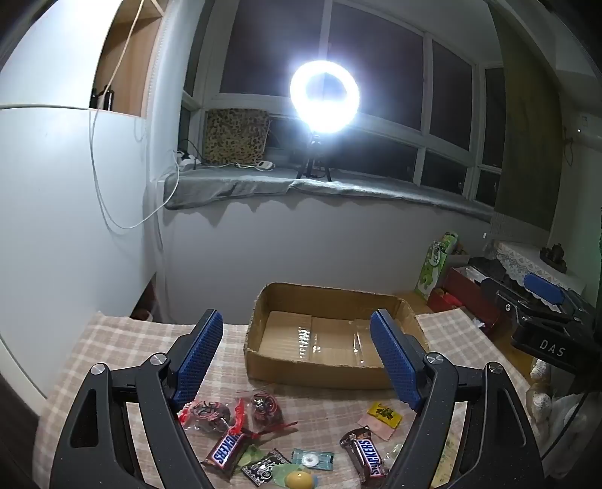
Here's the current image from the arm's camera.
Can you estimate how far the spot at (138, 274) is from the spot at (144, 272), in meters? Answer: 0.049 m.
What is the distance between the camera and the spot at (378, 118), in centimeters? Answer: 136.6 cm.
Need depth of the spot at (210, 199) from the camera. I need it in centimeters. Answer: 66.2 cm.
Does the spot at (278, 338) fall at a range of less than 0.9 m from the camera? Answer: Yes.
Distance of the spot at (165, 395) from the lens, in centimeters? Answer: 5.7 cm.
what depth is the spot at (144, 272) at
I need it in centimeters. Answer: 62.1 cm.
